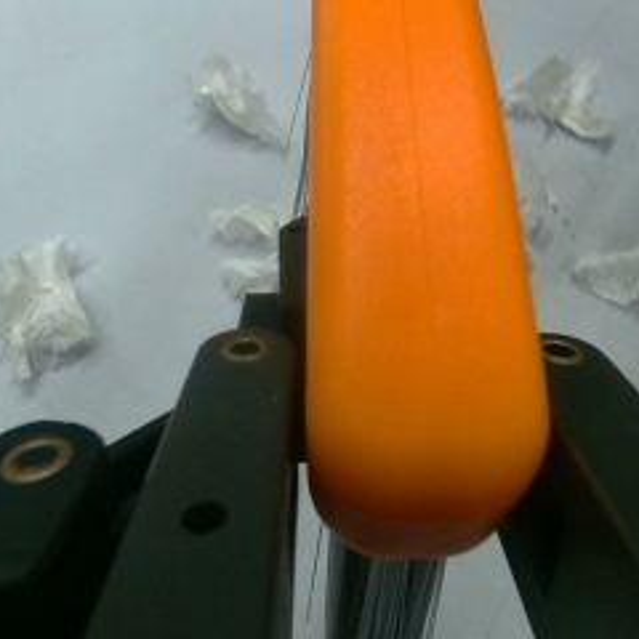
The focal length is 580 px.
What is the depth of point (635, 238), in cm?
25.3
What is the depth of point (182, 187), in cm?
25.3
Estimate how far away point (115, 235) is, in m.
0.24
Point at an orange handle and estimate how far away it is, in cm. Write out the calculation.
Location: (427, 376)
Opposite edges: (310, 278), (525, 278)
Size in the image = 525 - 310 = 215 px
Real size ≈ 2.7 cm
Distance = focal length · real size / size in the image = 580 · 2.7 / 215 = 7.3 cm
